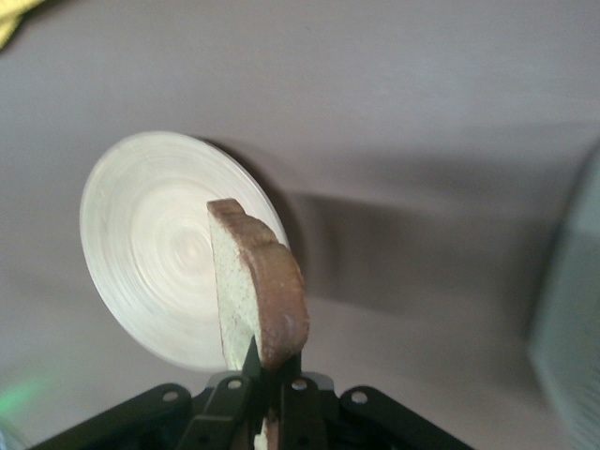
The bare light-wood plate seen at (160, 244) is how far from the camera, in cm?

47.8 centimetres.

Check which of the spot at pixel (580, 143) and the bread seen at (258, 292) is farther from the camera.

The spot at pixel (580, 143).

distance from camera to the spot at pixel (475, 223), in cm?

34.8 centimetres.

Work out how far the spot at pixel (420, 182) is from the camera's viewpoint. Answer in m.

0.356 metres.

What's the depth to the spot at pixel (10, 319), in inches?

26.7 inches.

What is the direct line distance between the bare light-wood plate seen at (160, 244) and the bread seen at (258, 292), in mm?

386 millimetres.

